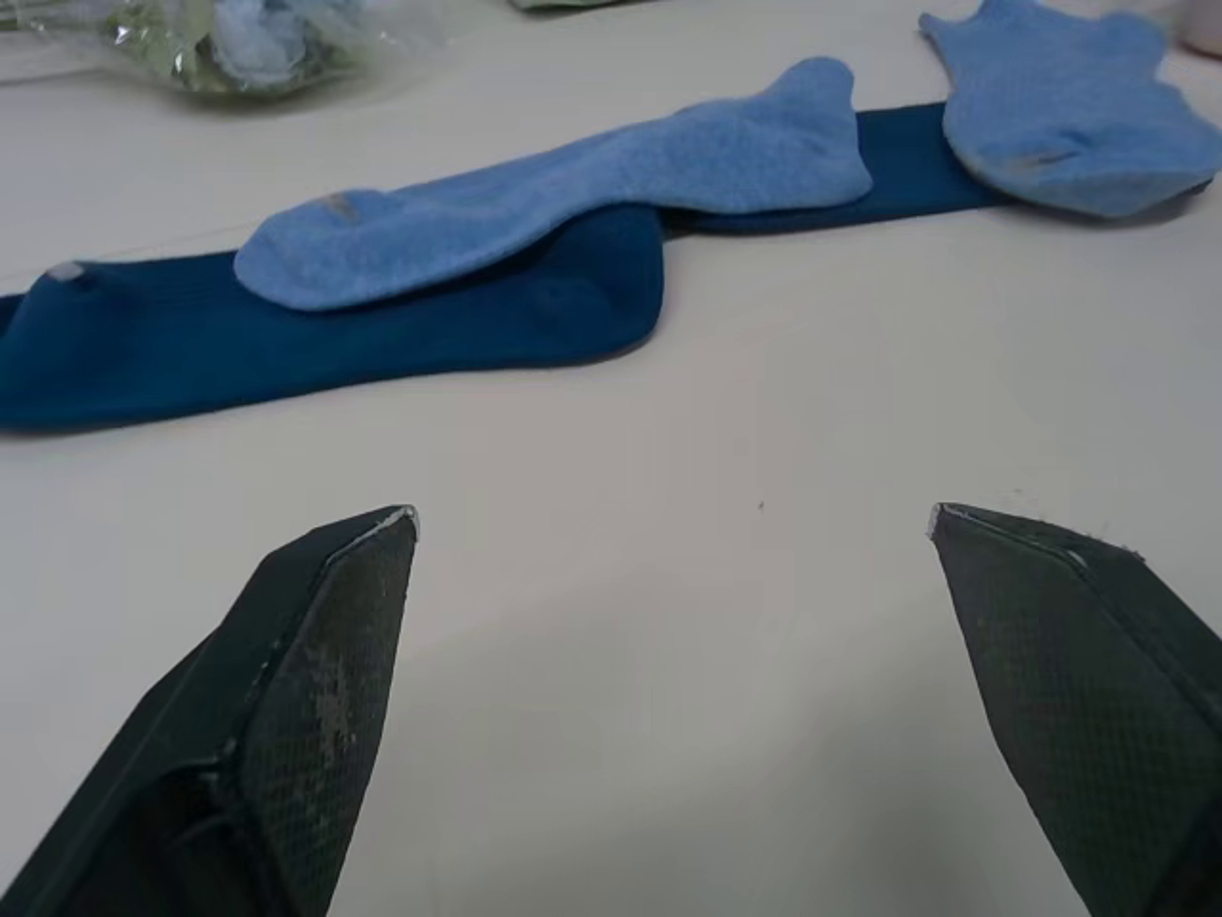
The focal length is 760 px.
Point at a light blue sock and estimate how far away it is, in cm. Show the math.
Location: (778, 148)
Endpoints: (238, 254), (857, 125)
Span in pixels = sqrt((857 - 238)^2 + (254 - 125)^2) = 632 px
True span ≈ 21.5 cm
Depth = focal length * true span / span in pixels = 760 * 21.5 / 632 = 25.9 cm
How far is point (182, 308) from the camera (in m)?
0.218
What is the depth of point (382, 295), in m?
0.215
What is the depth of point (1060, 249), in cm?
22.9
